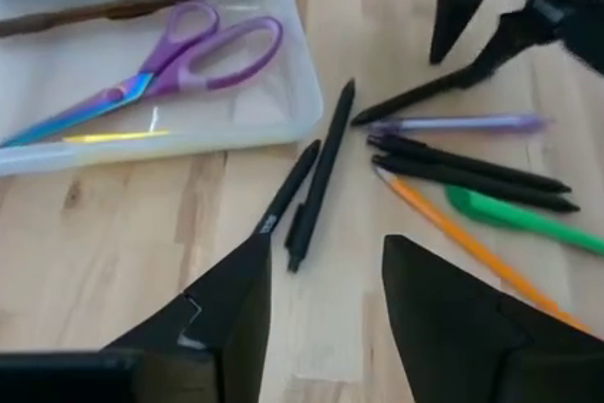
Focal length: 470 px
The arm's lateral step to align the jaws with the dark pen at [399, 146] is 6 cm right.
For the TCP to aim directly at the scissors, the required in-plane correction is 9 cm left and 1 cm up.
The scissors lies ahead of the gripper tips, along the gripper axis, by 20 cm.
Moving straight along its axis, the tool tip reaches the level of the dark pen at [399, 146] after 19 cm.
Moving straight along its axis, the tool tip reaches the level of the black pen at [308, 210] after 15 cm.
